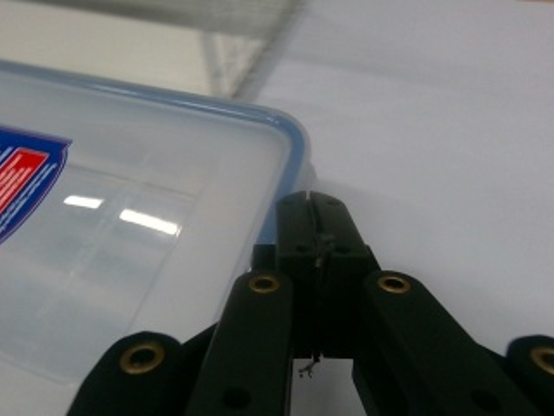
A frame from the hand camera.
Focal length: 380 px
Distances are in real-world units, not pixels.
Prompt: From the spot at (70, 39), how far is the spot at (149, 104)?
Response: 10.4 centimetres.

Prompt: From the spot at (177, 326), how far is the spot at (78, 84)?
Response: 16.9 centimetres.

Prompt: From the spot at (485, 141), how far is the spot at (49, 153)?
Response: 25.0 centimetres.

Prompt: Identify whichever of the spot at (485, 141) and the spot at (364, 44) lies farther from the camera.
Response: The spot at (364, 44).

